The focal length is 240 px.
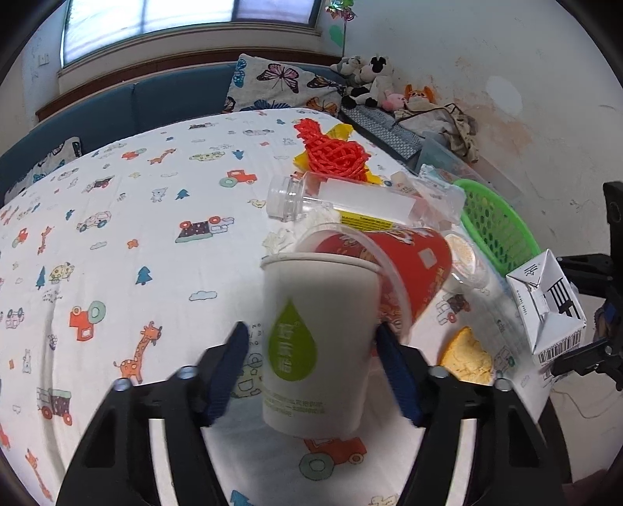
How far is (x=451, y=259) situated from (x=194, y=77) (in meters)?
1.217

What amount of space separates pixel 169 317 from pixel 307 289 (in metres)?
0.122

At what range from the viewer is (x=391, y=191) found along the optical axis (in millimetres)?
226

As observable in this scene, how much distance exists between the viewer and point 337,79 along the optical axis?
106.5 centimetres

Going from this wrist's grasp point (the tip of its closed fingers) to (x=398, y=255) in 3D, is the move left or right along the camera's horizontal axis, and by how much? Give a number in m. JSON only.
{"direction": "right", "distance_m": 0.045}

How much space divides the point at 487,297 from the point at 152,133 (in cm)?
58.5

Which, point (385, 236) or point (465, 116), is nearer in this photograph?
point (385, 236)

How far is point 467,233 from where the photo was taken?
0.283 meters

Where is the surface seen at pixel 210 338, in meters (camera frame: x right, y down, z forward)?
(-0.069, 0.051, 0.150)

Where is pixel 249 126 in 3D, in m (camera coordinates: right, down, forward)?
(-0.111, -0.251, 0.372)

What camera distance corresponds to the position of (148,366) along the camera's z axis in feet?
0.415

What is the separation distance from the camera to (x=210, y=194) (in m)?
0.240

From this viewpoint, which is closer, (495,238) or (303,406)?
(303,406)

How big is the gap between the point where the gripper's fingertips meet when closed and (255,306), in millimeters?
58

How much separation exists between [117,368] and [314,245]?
16.4 centimetres

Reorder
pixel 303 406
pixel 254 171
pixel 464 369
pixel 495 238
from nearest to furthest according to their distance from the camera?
pixel 303 406, pixel 464 369, pixel 254 171, pixel 495 238

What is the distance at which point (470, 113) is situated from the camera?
74.8 centimetres

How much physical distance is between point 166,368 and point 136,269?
9.3cm

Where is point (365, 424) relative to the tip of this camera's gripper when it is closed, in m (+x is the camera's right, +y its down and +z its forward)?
(0.037, 0.071, 0.001)

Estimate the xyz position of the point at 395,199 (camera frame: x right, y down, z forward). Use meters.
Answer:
(0.087, -0.067, 0.229)

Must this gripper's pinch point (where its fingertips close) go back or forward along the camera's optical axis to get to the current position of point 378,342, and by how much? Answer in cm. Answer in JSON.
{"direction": "back", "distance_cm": 2.6}

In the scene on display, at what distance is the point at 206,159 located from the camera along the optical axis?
28.3 centimetres

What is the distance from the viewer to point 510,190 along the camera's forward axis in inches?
28.40

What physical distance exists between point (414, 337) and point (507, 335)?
0.136 m

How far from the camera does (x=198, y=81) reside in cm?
77.1

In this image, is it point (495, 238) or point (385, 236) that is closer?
point (385, 236)

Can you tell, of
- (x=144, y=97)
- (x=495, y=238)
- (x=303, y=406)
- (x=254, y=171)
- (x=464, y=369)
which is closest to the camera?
(x=303, y=406)
